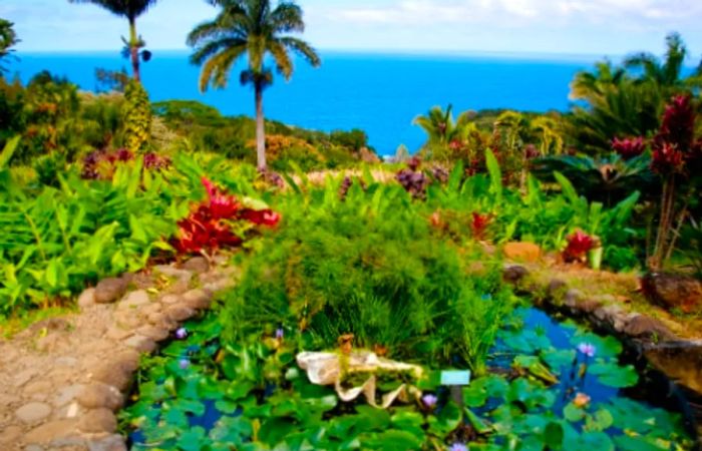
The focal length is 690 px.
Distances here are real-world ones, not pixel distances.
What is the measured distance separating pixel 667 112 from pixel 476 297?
2062mm

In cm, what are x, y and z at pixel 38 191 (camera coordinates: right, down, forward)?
(-268, -29, 591)

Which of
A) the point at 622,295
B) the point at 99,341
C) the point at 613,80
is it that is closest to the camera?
the point at 99,341

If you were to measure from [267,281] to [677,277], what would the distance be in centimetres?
271

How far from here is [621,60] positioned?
72.8 feet

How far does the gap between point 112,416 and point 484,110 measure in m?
45.5

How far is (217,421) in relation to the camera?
11.0 feet

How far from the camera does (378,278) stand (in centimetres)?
356

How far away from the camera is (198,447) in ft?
10.1

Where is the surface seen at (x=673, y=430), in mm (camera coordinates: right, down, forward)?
(1531, 974, 3271)

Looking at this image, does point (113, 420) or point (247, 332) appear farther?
point (247, 332)

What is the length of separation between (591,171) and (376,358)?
3634 millimetres

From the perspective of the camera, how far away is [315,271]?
3.73m

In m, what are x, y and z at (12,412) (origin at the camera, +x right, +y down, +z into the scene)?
(-1.59, 0.88, 3.23)

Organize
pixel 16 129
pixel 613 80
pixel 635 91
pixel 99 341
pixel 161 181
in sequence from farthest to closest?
pixel 613 80, pixel 16 129, pixel 635 91, pixel 161 181, pixel 99 341

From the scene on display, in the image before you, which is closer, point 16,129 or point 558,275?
point 558,275

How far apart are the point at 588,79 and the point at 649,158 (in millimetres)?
19628

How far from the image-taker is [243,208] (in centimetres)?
546

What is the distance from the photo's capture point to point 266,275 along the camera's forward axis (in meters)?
3.88

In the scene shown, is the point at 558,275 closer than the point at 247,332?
No

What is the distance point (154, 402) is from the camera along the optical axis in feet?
11.5

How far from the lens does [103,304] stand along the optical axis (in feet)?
14.6

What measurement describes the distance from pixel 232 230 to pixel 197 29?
2047 cm
